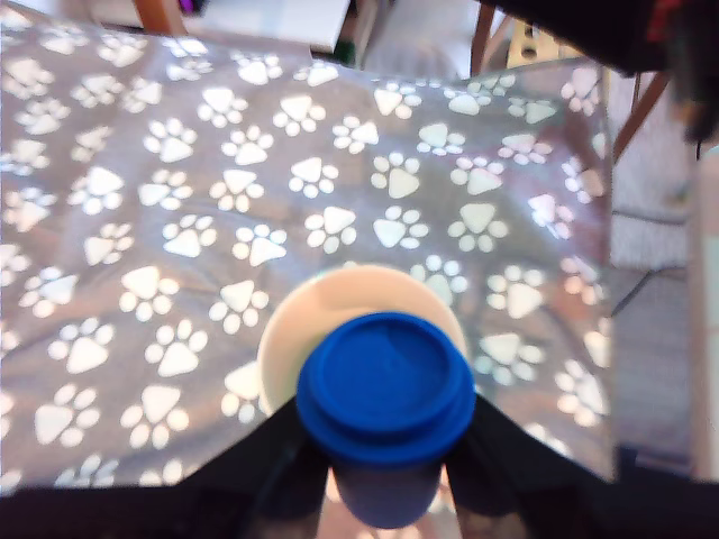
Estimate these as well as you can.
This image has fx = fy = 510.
Relative to the spot at (28, 30), how far back does the spot at (628, 160) sit (inches)? 29.0 inches
Hey, which is nearer the camera, the spot at (90, 76) or the blue coffee capsule @ (385, 387)? The blue coffee capsule @ (385, 387)
What's the depth of the spot at (123, 149) in this frame (inches)? 13.2 inches
Distance of the spot at (293, 146) from the lens (inches)? 13.3 inches
Of the spot at (670, 268) and the spot at (542, 337), which sits deeper in the scene? The spot at (670, 268)
